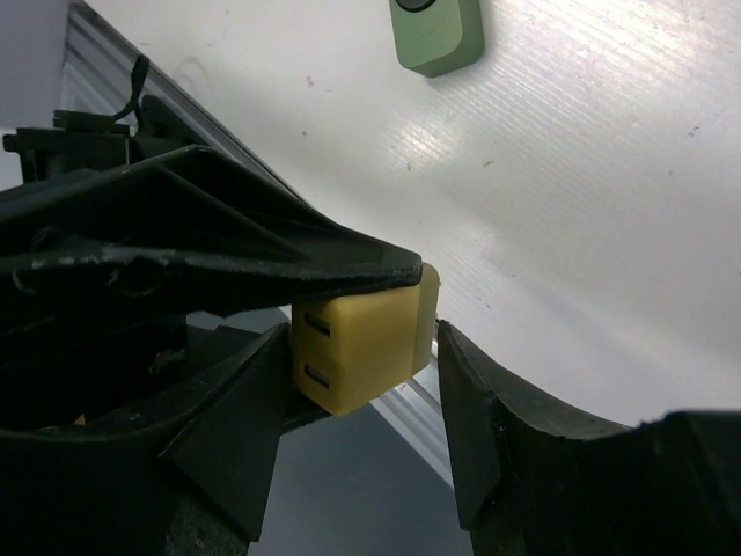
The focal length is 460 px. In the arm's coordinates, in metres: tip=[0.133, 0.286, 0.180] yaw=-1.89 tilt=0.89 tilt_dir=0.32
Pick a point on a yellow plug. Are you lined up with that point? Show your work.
Yellow plug: at (353, 349)
Going straight down, the gripper lands at: (363, 332)
Error right in the image ≈ 0.009 m, ignoring height (the point only appears left of the landing spot because of the viewpoint)
Error up in the image ≈ 0.001 m
Image right, in the arm's axes = (cos(yaw), sin(yaw)) = (cos(-1.89), sin(-1.89)) = (-0.314, -0.949)
Image up, in the arm's axes = (-sin(yaw), cos(yaw)) = (0.949, -0.314)
Move = error right · image right + error up · image up = 0.009 · (-0.314, -0.949) + 0.001 · (0.949, -0.314) = (-0.002, -0.009) m
Target = tip + move = (0.133, 0.286) + (-0.002, -0.009) = (0.131, 0.277) m
Distance to move = √((-0.002)² + (-0.009)²) = 0.009 m
Lined up (within 0.02 m)? 0.009 < 0.02, so yes
